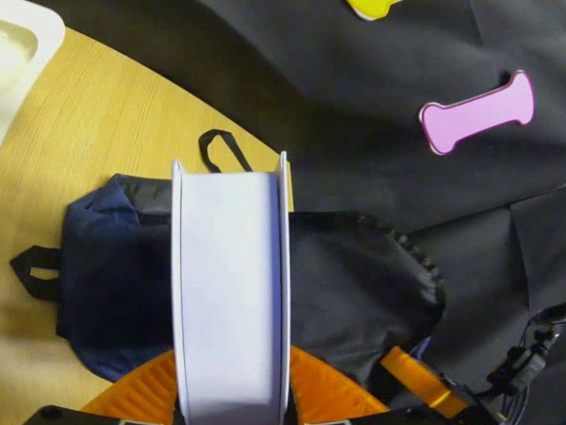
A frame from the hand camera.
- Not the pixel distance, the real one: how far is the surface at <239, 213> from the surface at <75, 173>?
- 30.1 centimeters
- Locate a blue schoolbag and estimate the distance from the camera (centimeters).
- <112, 274>, 27.5 centimeters
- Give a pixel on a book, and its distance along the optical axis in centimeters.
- <232, 296>, 9.6 centimeters
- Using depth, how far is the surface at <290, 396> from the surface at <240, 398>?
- 1.9 centimeters
